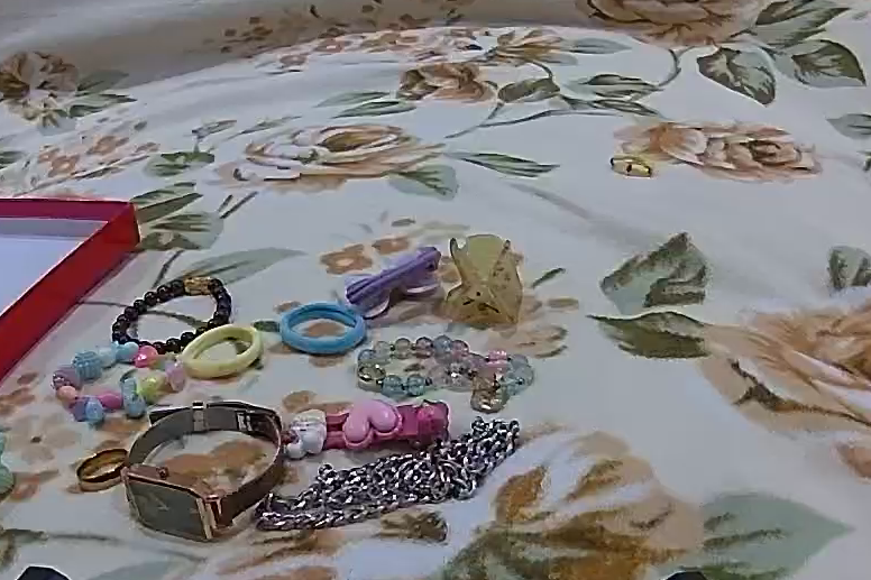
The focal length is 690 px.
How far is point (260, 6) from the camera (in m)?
0.632
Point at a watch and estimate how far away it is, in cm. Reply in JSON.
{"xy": [161, 504], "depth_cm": 22.5}
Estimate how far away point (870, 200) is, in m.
0.371
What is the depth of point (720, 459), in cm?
21.7
